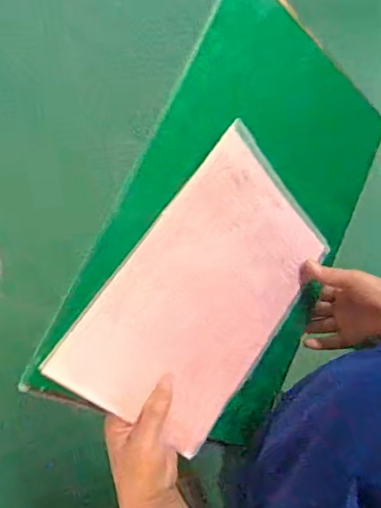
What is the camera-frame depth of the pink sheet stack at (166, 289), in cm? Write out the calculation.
Opposite edges: (253, 137), (59, 385)
Physical span across the line of sight ≈ 34.0 cm
Apparent span = √((253 − 59)² + (385 − 137)²) = 315 px
Focal length ≈ 530 px
Depth = focal length × physical span ÷ apparent span = 530 × 34.0 ÷ 315 = 57.2 cm
